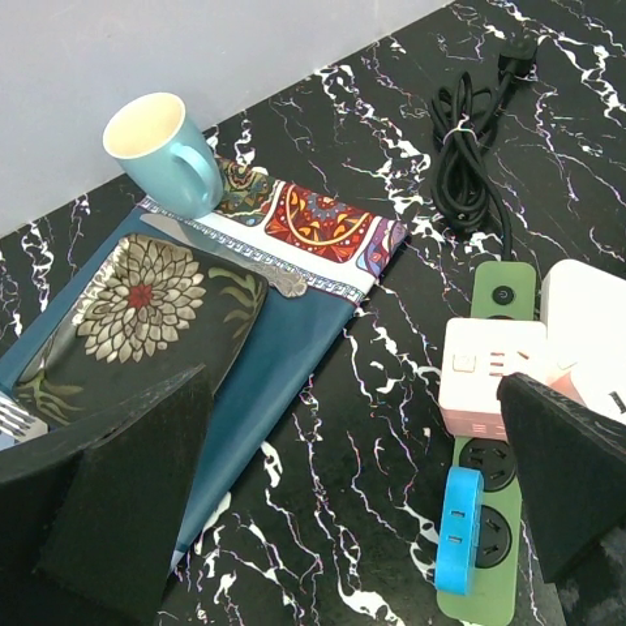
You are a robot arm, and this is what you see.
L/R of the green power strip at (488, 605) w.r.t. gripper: right
